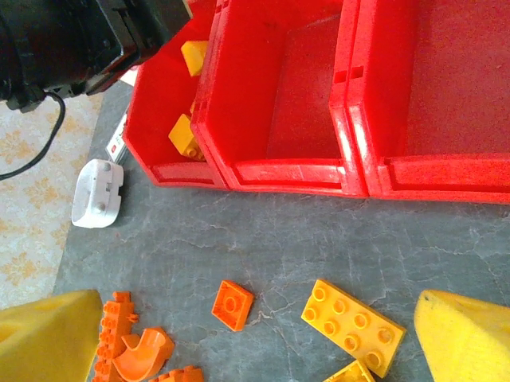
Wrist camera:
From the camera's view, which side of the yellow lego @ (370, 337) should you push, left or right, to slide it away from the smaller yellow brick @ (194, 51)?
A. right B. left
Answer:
B. left
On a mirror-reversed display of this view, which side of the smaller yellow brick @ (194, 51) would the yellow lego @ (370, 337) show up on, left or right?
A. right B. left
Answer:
B. left
